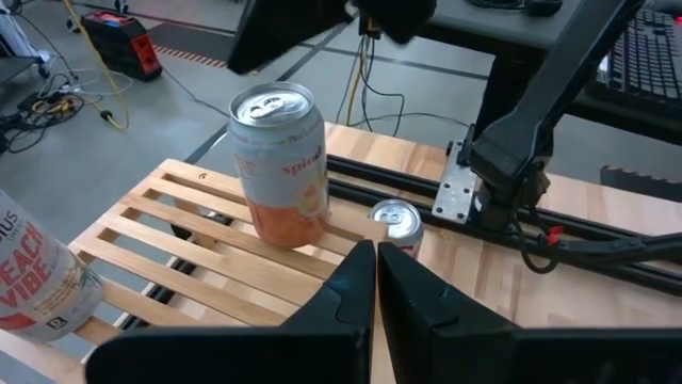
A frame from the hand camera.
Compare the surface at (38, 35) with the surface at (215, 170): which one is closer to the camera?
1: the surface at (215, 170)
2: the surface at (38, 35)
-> 1
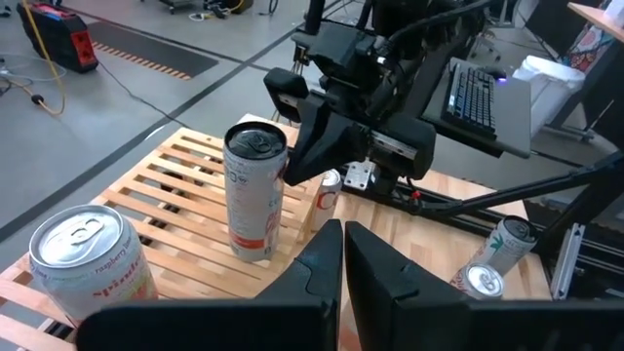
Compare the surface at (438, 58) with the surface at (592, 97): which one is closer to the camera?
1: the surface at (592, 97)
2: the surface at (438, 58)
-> 2
